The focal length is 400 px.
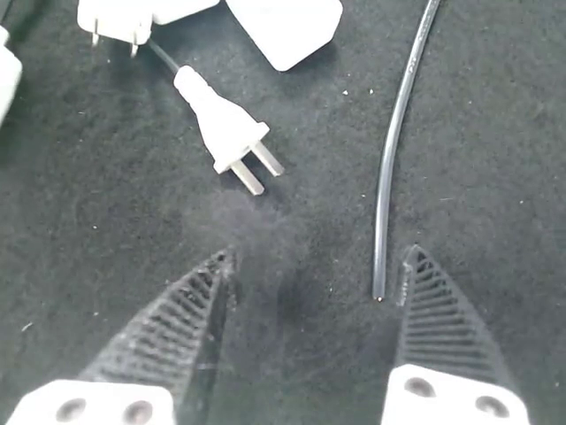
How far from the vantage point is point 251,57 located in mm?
164

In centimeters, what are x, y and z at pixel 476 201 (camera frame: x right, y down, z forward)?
(7.7, -0.2, 15.8)

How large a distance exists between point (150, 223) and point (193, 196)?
0.063 ft

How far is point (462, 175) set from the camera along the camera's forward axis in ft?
0.522

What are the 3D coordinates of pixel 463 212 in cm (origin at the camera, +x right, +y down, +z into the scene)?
(7.2, 0.2, 15.7)

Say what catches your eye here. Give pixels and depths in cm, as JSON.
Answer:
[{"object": "two-prong plug", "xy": [225, 133], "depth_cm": 14.3}]

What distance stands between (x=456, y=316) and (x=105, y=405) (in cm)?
7.9

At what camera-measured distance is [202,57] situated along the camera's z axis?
6.42 inches

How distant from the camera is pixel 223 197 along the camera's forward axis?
156 millimetres

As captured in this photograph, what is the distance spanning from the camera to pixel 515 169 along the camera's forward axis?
16.0 cm

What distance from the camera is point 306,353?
5.87 inches

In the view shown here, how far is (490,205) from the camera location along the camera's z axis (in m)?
0.158

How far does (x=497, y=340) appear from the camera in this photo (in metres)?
0.151

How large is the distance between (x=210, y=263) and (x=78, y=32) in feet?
0.378

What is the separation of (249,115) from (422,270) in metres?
0.088
